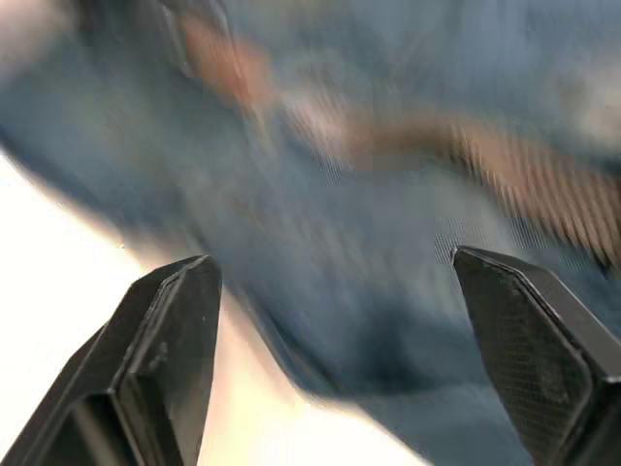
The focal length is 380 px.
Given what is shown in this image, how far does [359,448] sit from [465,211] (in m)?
0.096

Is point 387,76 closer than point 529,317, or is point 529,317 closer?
point 529,317

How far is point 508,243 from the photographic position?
144 mm

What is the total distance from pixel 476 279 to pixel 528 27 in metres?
0.156

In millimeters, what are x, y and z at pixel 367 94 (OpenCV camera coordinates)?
(28, -63, 180)

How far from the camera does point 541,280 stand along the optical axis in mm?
71

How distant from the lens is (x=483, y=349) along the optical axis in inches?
3.41

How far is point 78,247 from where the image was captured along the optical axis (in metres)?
0.190

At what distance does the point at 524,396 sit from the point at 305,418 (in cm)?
8.9

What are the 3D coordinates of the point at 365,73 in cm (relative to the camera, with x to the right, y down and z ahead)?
(2.8, -7.5, 18.4)

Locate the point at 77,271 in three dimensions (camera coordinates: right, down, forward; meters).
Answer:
(-0.114, 0.021, 0.187)

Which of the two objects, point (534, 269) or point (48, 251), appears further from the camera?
point (48, 251)

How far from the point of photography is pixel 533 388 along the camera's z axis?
6.8cm

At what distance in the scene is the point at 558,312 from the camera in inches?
2.54

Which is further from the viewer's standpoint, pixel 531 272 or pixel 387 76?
pixel 387 76

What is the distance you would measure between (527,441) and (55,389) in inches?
3.26

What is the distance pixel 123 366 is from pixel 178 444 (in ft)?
0.064

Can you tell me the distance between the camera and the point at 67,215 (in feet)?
0.648

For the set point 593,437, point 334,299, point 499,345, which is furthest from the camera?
point 334,299

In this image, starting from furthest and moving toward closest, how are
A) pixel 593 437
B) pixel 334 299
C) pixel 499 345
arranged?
pixel 334 299
pixel 499 345
pixel 593 437

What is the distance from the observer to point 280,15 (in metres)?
0.192

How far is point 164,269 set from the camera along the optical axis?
0.083m
